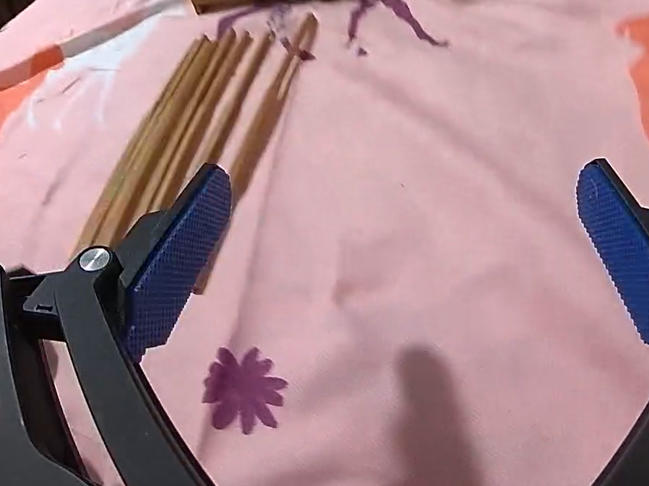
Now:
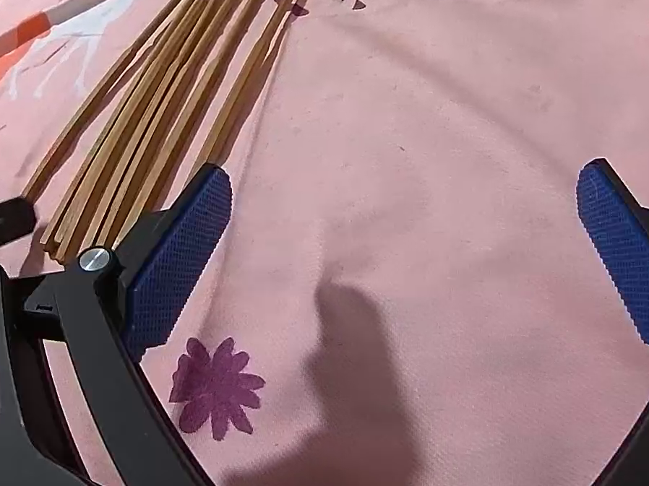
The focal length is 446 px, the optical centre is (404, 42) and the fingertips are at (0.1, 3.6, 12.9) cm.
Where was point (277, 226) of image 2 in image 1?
[295, 249]
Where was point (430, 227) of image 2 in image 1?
[432, 250]
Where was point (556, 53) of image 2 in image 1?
[541, 99]
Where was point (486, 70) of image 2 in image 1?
[479, 114]
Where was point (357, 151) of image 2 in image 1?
[364, 185]
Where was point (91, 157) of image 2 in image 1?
[117, 189]
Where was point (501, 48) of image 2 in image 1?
[492, 93]
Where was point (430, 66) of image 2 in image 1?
[428, 110]
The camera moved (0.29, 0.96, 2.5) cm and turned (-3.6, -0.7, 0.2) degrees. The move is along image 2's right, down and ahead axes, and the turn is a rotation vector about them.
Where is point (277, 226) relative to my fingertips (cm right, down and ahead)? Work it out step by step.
In image 1: (295, 249)
Lens distortion: large, but it has little effect on this depth
Corrected for the turn = (295, 249) rotated by (3.6, 0.7, -0.2) degrees = (304, 216)
Disparity in x = 304 - 277 = 27 px
Pixels from centre = 304 - 404 = -100 px
Depth = (focal length × move right - pixels from centre × move ahead) / disparity = (446 × 0.29 - (-100) × 2.5) / 27 = (129.34 - (-250)) / 27 = 379.34 / 27 = 14.0 cm
Right of the camera ≈ -4.4 cm
Down from the camera ≈ 6.3 cm
From the fingertips = (right, down, depth) - fingertips = (-4.4, 6.3, 14.0) - (0.1, 3.6, 12.9) = (-4.5, 2.7, 1.1) cm
Between the fingers? no
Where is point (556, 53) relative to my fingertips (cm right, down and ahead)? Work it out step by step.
In image 1: (541, 99)
Lens distortion: too large to triangulate
Depth ≈ 19.0 cm
Right of the camera ≈ 6.8 cm
Down from the camera ≈ 0.5 cm
From the fingertips = (right, down, depth) - fingertips = (6.8, 0.5, 19.0) - (0.1, 3.6, 12.9) = (6.7, -3.1, 6.1) cm
Between the fingers? no
